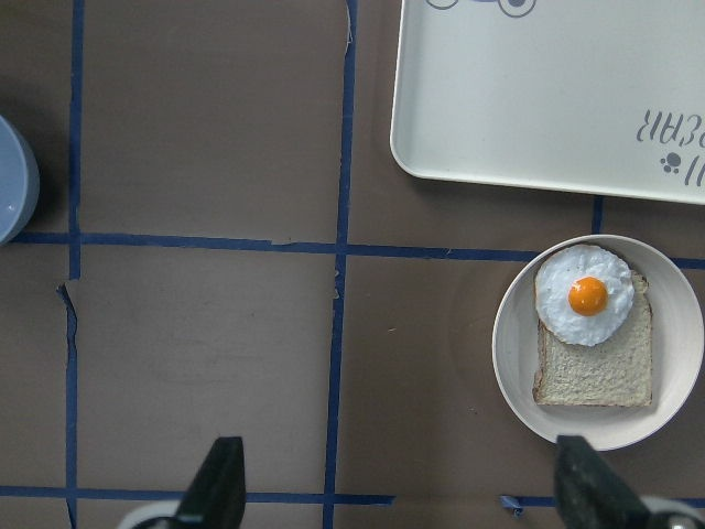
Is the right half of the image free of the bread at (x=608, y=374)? no
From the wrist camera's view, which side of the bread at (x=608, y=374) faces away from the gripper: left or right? right
